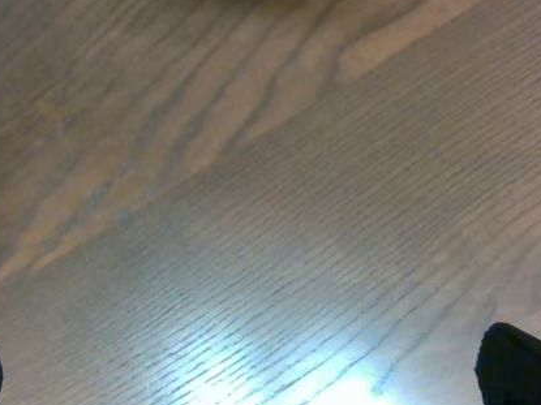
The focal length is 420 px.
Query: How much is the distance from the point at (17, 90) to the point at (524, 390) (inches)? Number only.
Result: 11.1
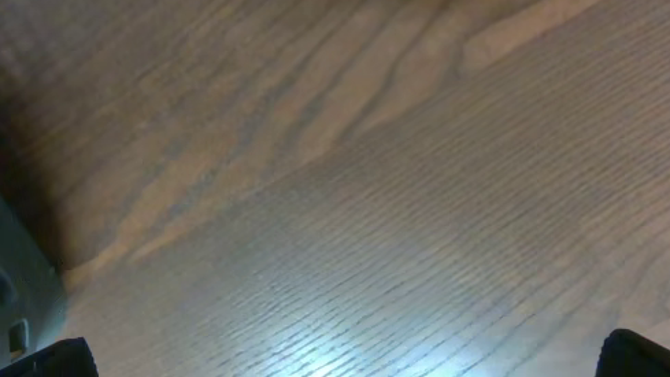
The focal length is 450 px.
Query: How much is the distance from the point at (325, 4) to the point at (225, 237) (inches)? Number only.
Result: 5.6
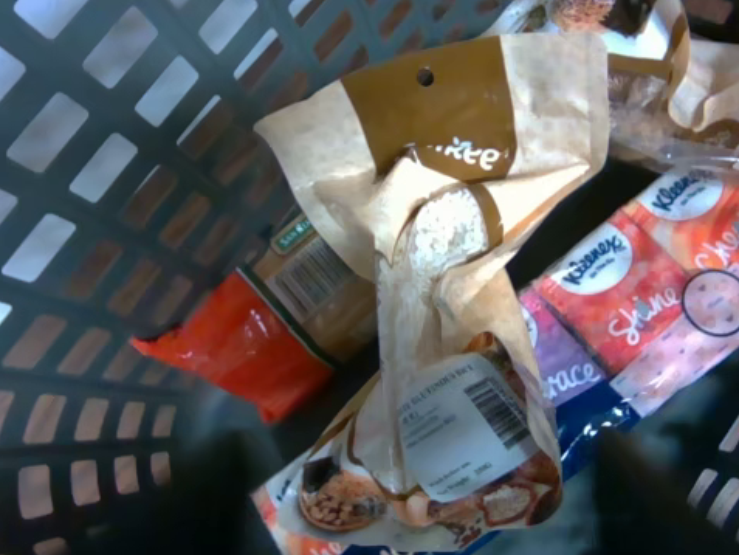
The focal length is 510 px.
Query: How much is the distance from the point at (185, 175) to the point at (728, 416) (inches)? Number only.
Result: 10.3
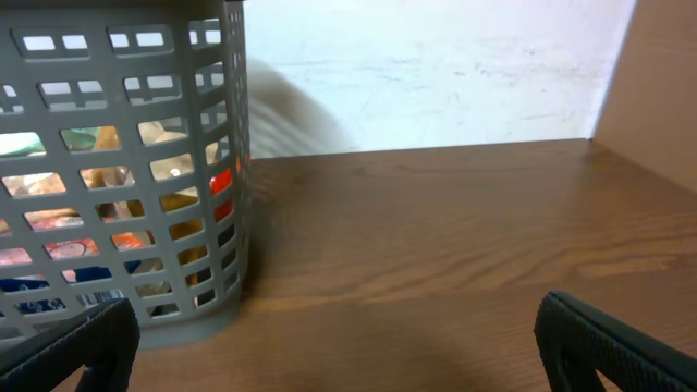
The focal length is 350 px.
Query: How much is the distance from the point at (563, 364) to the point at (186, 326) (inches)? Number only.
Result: 10.6
